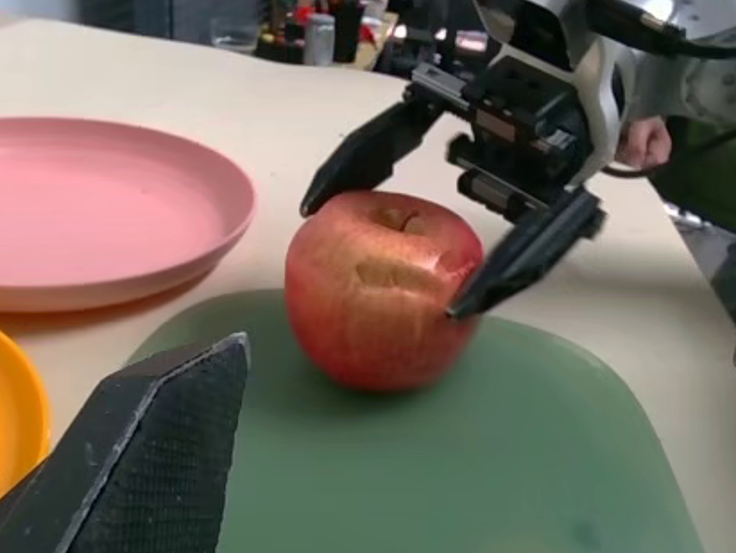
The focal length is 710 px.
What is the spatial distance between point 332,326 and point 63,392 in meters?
0.10

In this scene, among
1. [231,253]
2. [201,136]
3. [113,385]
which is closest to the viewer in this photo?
[113,385]

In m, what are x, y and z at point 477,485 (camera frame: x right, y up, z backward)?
(0.038, -0.072, -0.238)

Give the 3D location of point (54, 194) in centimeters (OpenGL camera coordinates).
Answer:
(-16.5, 4.3, -38.9)

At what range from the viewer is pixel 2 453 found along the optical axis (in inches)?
8.69

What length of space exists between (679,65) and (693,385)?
14.9 centimetres

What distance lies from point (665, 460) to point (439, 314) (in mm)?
108

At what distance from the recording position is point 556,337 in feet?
1.07

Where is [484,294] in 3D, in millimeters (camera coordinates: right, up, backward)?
(40, -6, -241)

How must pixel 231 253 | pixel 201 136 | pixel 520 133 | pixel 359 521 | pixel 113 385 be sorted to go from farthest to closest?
1. pixel 201 136
2. pixel 231 253
3. pixel 520 133
4. pixel 359 521
5. pixel 113 385

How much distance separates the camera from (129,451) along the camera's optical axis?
68 millimetres

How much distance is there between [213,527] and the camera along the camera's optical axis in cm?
8.9

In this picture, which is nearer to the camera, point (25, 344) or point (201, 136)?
point (25, 344)

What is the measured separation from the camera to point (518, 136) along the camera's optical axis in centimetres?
27.8

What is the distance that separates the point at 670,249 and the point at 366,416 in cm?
27.8

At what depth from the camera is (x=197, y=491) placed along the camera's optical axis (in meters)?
0.08

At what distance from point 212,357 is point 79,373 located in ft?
0.66

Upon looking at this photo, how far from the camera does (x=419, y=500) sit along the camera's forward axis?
22.9 centimetres

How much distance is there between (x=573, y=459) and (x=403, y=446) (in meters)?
0.06

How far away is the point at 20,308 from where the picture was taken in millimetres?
282

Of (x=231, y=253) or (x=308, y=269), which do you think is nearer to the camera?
(x=308, y=269)

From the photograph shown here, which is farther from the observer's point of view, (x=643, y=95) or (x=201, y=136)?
(x=201, y=136)

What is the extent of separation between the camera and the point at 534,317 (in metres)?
0.34
